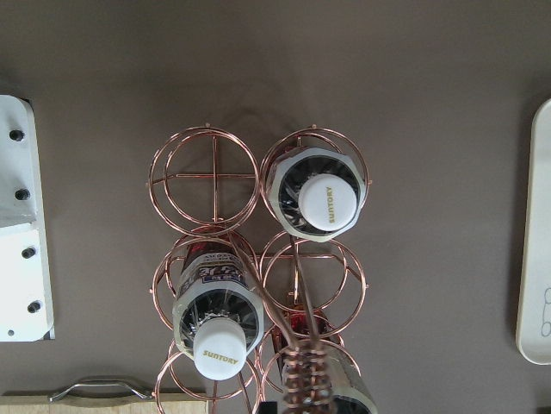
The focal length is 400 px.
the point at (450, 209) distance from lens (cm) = 44
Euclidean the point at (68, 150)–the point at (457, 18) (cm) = 43
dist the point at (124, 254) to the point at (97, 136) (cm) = 13
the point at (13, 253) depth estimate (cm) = 41
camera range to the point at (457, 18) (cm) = 41
